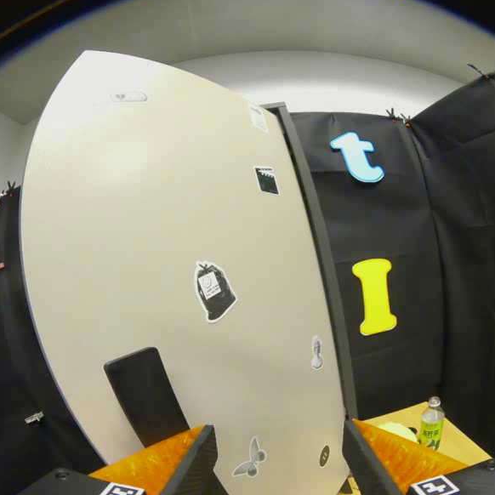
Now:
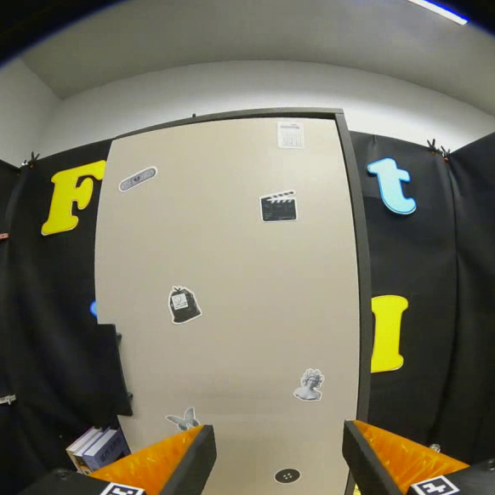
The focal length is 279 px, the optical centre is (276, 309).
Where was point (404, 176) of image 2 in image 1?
[368, 147]
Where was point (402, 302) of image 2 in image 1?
[385, 264]
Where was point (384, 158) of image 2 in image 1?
[345, 133]
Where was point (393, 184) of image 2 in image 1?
[358, 156]
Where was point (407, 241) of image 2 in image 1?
[380, 206]
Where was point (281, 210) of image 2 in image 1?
moved
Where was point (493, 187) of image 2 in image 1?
[456, 146]
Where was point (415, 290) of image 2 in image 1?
[397, 251]
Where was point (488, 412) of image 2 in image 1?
[488, 360]
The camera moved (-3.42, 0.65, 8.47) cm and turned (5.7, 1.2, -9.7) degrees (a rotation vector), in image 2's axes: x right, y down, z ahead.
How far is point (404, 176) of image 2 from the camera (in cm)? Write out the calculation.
In image 1: (368, 147)
Lens distortion: too large to triangulate
Depth ≈ 88.1 cm
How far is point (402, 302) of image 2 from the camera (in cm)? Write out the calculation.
In image 1: (385, 264)
Lens distortion: too large to triangulate
Depth ≈ 91.0 cm
